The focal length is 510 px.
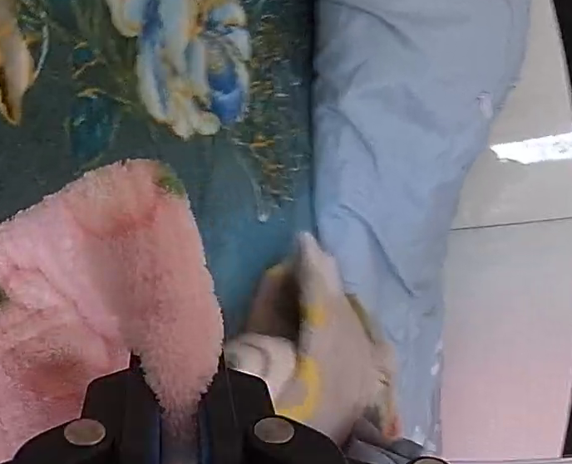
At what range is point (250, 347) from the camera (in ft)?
1.14

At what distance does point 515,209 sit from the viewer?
166.3 centimetres

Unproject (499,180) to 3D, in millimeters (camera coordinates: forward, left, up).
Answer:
(1659, -748, 163)

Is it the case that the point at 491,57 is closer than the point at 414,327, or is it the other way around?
the point at 491,57

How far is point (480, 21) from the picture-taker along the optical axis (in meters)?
0.62

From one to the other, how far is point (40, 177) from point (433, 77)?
0.51 metres

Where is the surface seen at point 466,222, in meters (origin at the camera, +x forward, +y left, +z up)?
(1.743, -0.649, 0.025)

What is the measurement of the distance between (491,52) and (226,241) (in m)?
0.50

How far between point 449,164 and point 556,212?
117.7 cm

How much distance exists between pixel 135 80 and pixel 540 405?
2.04 meters

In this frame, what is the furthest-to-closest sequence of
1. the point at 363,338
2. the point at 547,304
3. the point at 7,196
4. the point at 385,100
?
the point at 547,304
the point at 385,100
the point at 363,338
the point at 7,196

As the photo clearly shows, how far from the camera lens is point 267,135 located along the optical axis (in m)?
0.50

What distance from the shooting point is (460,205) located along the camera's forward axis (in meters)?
1.73

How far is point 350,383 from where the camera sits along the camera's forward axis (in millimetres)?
407

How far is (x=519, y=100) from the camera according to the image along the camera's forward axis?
1554 mm

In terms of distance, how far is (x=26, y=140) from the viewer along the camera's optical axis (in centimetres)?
22.5

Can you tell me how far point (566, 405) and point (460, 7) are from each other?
69.47 inches

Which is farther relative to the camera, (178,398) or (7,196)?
(7,196)

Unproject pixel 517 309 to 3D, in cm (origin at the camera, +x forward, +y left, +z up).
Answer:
(174.9, -87.2, -28.7)

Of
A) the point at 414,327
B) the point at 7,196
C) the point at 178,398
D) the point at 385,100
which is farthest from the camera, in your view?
the point at 414,327

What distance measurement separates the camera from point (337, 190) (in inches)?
23.76

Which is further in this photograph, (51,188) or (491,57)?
(491,57)

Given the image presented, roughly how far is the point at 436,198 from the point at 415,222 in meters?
0.05
